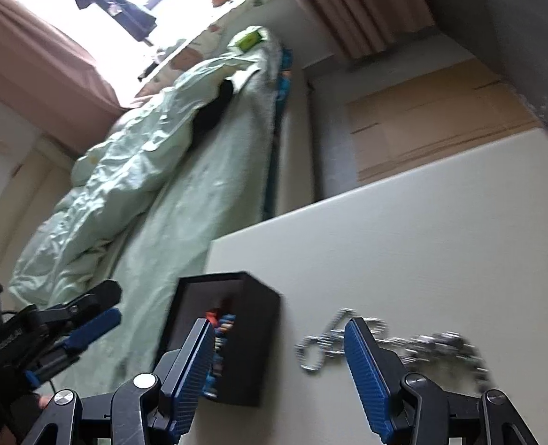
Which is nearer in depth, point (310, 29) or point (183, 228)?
point (183, 228)
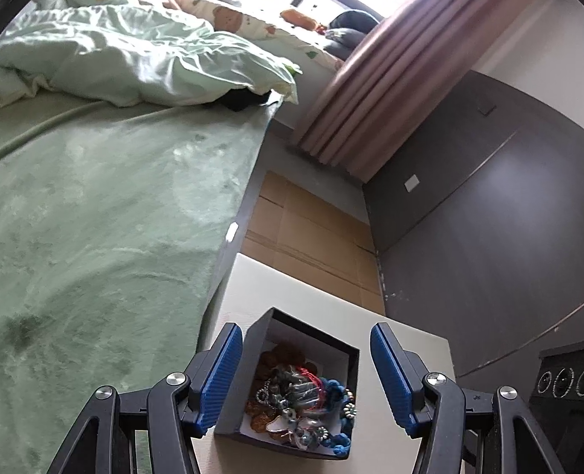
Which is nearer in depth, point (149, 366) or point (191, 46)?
point (149, 366)
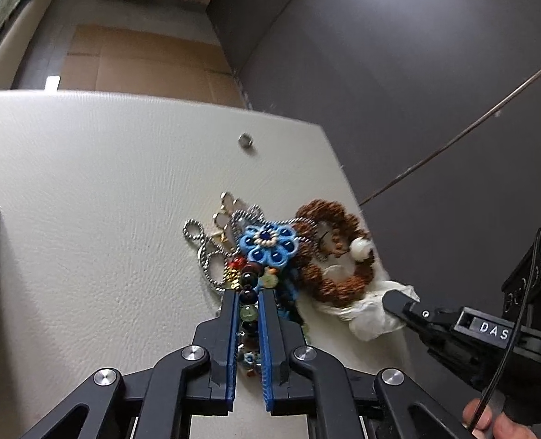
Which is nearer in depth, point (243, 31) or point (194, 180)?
point (194, 180)
